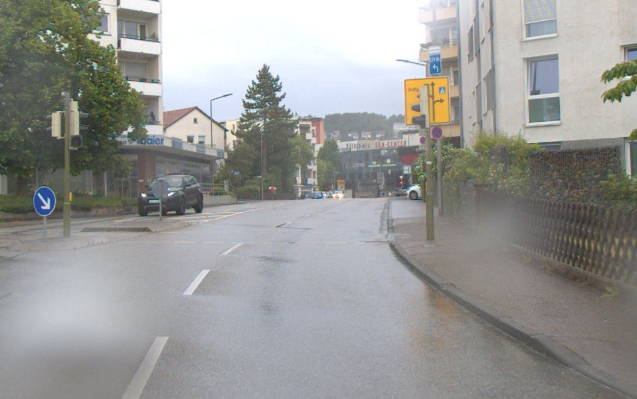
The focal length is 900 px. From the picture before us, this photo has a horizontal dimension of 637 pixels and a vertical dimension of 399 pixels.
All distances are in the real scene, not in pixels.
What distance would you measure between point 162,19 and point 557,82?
3953 centimetres

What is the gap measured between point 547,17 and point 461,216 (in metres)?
8.90

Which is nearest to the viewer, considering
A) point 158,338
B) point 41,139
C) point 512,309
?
point 158,338

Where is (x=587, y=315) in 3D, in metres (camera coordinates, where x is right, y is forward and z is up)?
(2.66, 9.13, -1.09)

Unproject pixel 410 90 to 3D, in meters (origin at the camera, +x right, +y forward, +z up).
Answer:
(3.08, 30.21, 3.45)

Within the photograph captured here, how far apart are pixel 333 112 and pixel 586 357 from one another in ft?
76.5

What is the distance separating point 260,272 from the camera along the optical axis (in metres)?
14.1

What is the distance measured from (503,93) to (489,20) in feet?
13.0

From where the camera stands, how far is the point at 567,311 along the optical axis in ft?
30.8

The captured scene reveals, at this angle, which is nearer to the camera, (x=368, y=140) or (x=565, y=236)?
(x=565, y=236)

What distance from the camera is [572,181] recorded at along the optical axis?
20.3 m

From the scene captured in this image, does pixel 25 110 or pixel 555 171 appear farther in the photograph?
pixel 25 110

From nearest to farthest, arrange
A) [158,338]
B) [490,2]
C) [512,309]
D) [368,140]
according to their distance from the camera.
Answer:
[158,338]
[512,309]
[368,140]
[490,2]

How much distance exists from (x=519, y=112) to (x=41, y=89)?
22.5m

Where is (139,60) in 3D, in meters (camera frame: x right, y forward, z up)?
(-12.74, 63.27, 9.39)

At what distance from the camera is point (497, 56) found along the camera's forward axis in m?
33.1

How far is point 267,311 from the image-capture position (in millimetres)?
10158

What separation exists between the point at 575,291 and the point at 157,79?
5517 cm

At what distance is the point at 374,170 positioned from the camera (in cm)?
3030

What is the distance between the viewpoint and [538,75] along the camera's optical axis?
35.7 meters

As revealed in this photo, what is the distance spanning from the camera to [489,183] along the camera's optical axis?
2057 cm

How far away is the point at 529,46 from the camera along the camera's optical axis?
3198 cm

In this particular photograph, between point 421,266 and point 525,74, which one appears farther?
point 525,74
